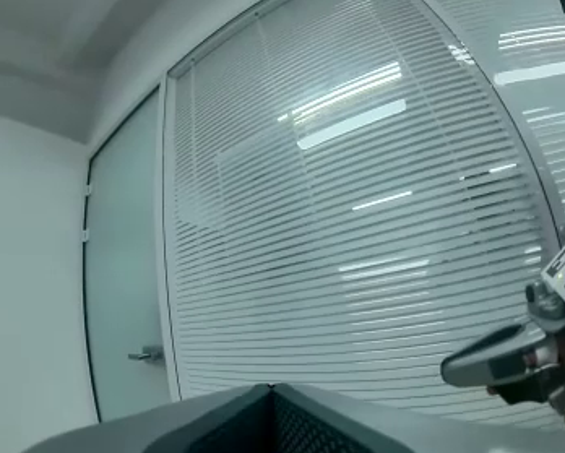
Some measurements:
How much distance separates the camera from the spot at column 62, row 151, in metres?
1.265
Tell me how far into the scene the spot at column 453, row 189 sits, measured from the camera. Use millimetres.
480
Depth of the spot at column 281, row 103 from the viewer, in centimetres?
73.3
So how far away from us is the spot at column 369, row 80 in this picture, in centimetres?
61.5
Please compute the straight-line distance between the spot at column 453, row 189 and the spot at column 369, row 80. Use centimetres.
36.3
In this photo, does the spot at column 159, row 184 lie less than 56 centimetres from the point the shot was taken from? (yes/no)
no
